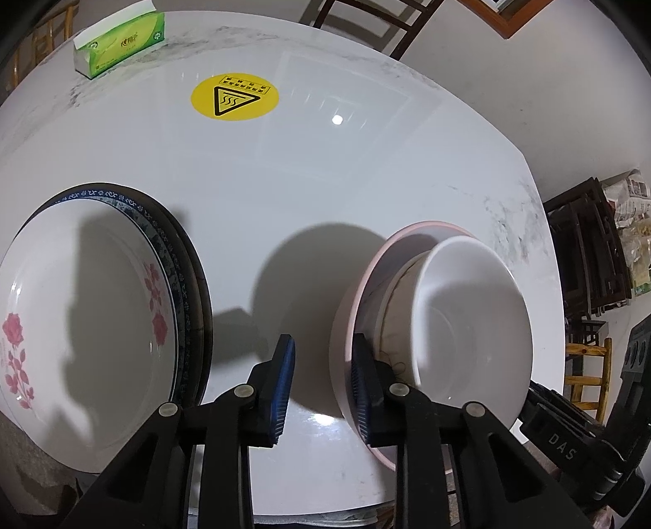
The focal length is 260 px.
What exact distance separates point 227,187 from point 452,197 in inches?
10.24

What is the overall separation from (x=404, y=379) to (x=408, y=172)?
0.807ft

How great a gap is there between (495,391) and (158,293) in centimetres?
21.2

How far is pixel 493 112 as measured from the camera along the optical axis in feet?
3.102

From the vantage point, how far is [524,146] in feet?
3.568

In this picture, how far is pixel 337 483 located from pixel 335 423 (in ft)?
0.185

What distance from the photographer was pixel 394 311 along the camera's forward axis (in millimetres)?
100

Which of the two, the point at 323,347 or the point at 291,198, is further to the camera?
the point at 291,198

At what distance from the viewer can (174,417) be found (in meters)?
0.059

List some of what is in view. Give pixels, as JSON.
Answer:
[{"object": "pink bowl", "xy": [340, 327]}]

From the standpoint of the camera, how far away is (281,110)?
9.18 inches

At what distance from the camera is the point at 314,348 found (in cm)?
17.5

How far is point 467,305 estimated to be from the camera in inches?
6.11

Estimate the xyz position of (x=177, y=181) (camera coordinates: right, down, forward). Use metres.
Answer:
(-0.118, -0.069, 0.173)

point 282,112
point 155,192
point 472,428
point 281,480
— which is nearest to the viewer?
point 472,428

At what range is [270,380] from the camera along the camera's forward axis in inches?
3.35

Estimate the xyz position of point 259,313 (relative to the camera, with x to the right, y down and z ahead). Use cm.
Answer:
(-4.5, 3.4, 16.9)

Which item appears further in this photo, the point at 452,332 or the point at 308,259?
the point at 308,259
